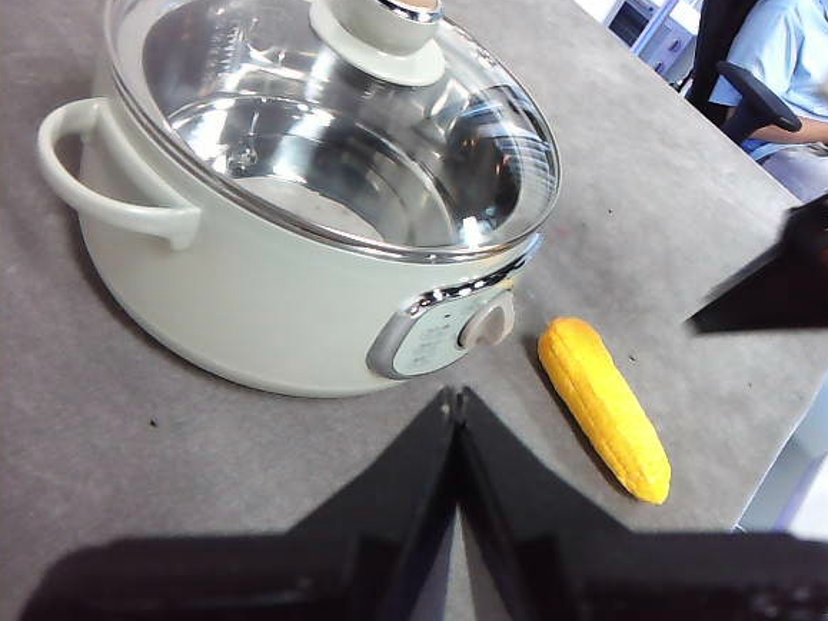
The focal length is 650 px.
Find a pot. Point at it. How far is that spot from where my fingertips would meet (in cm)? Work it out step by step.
Where the fingertips would meet: pixel (455, 409), depth ≈ 13.3 cm
Pot: pixel (312, 192), depth ≈ 45.4 cm
Ahead = object depth - fingertip depth = 45.4 - 13.3 = 32.1 cm
Right of the fingertips ≈ -10.0 cm
Down from the fingertips ≈ -8.7 cm
Straight-line distance = √(ahead² + right² + down²) = √(32.1² + (-10.0)² + (-8.7)²) = 34.7 cm
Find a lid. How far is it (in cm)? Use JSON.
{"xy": [312, 140], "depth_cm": 43.4}
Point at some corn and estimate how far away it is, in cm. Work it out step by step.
Location: (577, 359)
Edges: (553, 321), (661, 502)
Size in pixels = √((661 - 553)² + (502 - 321)²) = 211 px
True size ≈ 13.8 cm
Depth = focal length · true size / size in pixels = 650 · 13.8 / 211 = 42.5 cm
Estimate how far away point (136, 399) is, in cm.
32.8
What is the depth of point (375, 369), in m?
0.333
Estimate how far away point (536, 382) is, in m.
0.457
